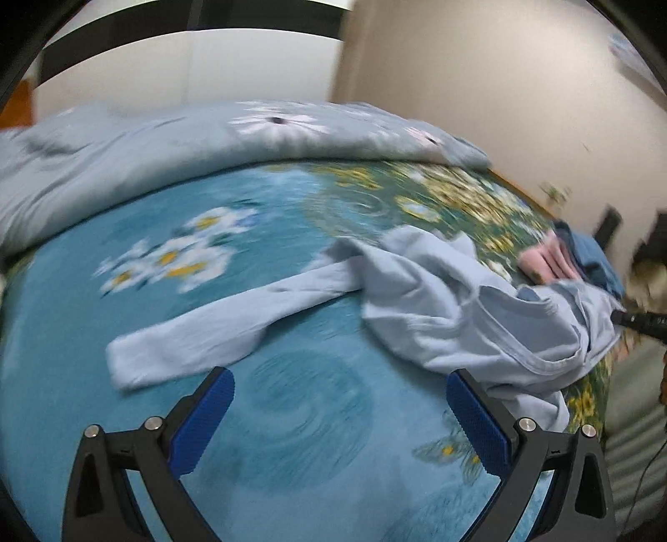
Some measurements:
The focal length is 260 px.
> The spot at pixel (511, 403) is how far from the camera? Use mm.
About 165 mm.
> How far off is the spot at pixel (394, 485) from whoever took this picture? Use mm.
Its depth is about 135 mm.
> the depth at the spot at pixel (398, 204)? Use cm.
40.8 cm or so.
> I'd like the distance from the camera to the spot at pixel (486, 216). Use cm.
About 46.5 cm.
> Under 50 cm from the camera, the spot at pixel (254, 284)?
yes
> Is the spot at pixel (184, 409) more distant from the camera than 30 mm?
yes
